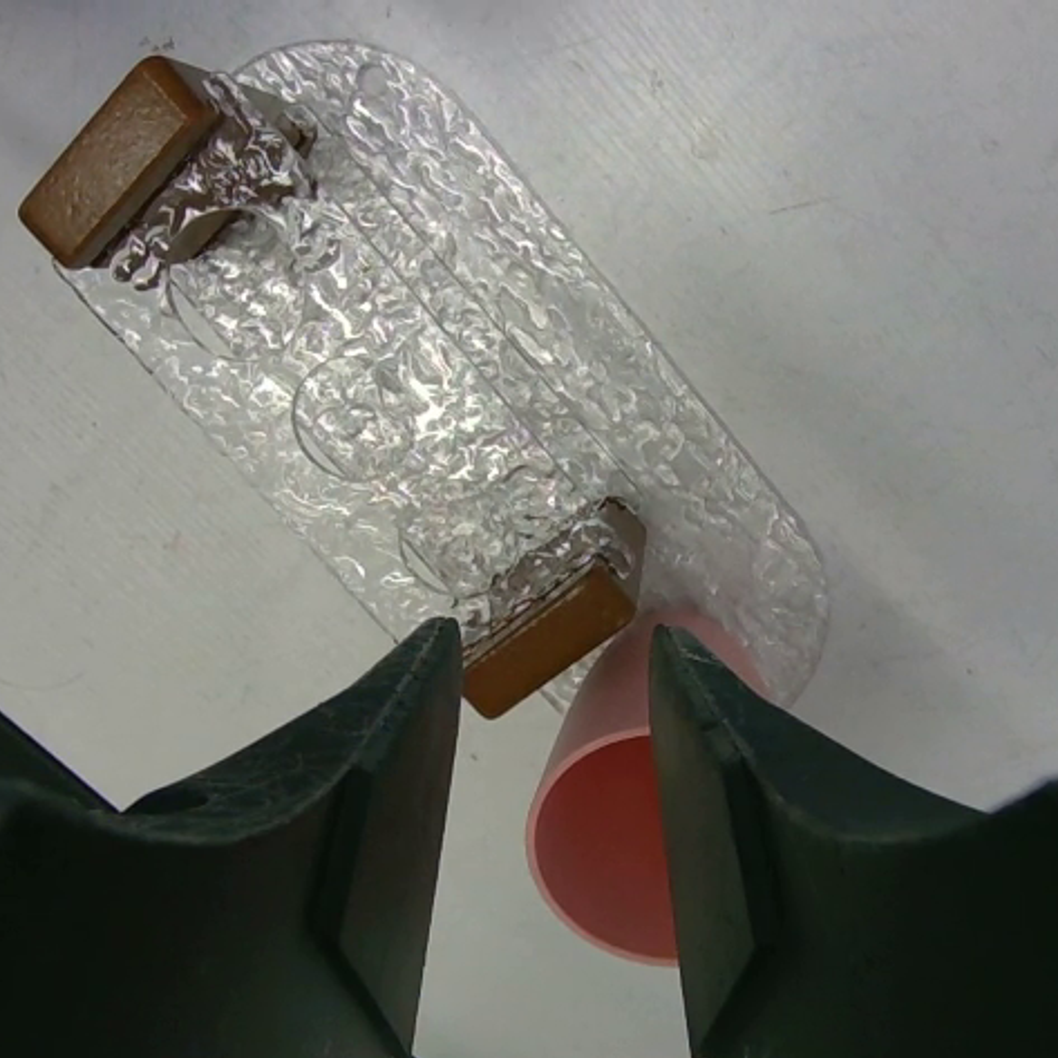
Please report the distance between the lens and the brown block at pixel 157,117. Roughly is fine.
22 centimetres.
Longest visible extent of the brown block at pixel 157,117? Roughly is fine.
6 centimetres.
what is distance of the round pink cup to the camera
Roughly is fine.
27 centimetres.
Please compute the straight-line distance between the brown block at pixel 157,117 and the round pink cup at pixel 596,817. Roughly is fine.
23 centimetres.
